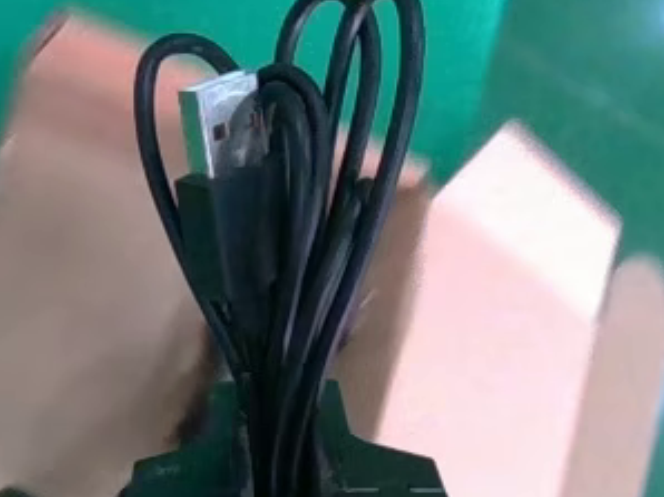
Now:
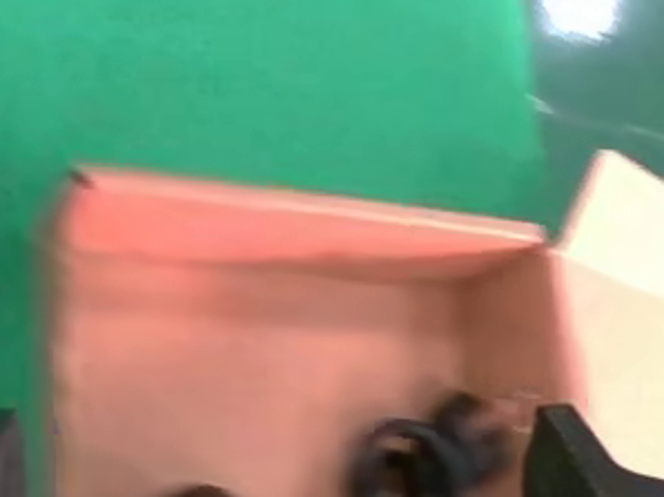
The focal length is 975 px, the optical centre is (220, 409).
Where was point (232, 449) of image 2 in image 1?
[120, 270]
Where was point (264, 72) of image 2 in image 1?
out of view
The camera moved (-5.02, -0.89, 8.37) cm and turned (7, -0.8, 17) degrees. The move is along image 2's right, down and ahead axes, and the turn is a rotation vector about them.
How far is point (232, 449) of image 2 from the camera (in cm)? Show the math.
In image 1: (120, 270)
Lens distortion: small
With the camera's turn undone = (120, 270) rotated by (-7, 0.8, -17) degrees = (116, 421)
Shift in x = 116 - 232 = -116 px
Pixels from centre = 116 - 220 = -104 px
Depth = (focal length * move right - pixels from centre * move ahead) / shift = (975 * (-5.02) - (-104) * 8.37) / (-116) = (-4894.5 - (-870.48)) / (-116) = -4024.02 / (-116) = 34.7 cm
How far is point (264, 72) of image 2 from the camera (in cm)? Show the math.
In image 1: out of view, so can't triangulate
Estimated depth ~ 39.4 cm
